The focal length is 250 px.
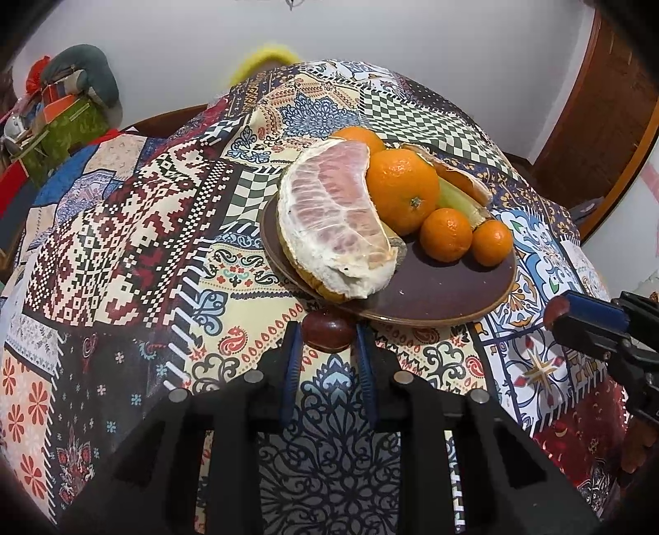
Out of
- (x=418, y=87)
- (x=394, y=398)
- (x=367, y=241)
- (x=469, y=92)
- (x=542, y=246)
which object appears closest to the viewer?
(x=394, y=398)

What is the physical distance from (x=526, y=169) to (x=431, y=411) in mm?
2483

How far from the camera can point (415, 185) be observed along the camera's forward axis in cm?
14.9

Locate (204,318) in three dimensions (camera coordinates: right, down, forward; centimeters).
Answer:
(-6.8, 2.9, 12.4)

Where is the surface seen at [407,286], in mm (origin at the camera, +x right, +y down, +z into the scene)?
(47, 13, 149)

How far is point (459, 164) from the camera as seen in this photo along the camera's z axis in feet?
0.94

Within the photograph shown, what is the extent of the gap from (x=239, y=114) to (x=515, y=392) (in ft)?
1.60

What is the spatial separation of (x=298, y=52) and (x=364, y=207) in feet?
4.25

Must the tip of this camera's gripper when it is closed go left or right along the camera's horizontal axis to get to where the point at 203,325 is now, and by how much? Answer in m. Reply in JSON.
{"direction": "left", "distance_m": 0.068}

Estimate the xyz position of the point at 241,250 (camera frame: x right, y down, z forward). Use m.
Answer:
(-0.057, -0.009, 0.157)

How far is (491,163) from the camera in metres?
0.30

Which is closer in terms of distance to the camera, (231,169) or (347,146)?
(347,146)

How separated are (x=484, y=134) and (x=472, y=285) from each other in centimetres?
49.0

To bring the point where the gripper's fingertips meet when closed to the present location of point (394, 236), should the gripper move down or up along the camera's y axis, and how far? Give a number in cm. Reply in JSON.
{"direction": "up", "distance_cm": 5.0}

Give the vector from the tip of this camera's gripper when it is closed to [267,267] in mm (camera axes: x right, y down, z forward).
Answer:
(-38, -34, 21)

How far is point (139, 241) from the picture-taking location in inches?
5.39

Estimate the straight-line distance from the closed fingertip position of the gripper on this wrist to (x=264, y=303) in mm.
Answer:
40

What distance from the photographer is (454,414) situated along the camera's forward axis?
62 mm

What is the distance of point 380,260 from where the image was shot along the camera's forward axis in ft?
0.35

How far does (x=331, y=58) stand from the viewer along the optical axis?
0.96 m

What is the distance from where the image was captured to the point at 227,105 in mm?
375

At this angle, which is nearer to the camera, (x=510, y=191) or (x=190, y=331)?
(x=190, y=331)

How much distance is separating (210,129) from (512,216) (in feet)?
1.34

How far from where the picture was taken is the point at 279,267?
0.14 meters

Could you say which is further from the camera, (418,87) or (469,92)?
(469,92)

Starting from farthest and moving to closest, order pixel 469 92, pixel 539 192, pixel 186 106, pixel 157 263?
pixel 539 192 > pixel 469 92 > pixel 186 106 > pixel 157 263

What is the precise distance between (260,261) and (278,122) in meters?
0.23
